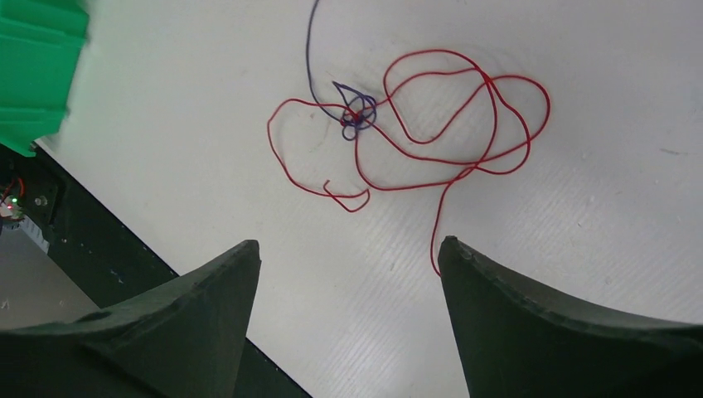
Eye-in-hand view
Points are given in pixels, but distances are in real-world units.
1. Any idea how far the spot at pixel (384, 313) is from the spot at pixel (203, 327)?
23.9 cm.
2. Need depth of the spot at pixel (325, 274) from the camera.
32.6 cm.
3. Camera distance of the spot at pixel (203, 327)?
9.1 cm.
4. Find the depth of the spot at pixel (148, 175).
38.2 cm.
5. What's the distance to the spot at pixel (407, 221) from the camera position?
28.9 cm.
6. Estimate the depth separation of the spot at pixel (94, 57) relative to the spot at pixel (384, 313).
6.8 cm.
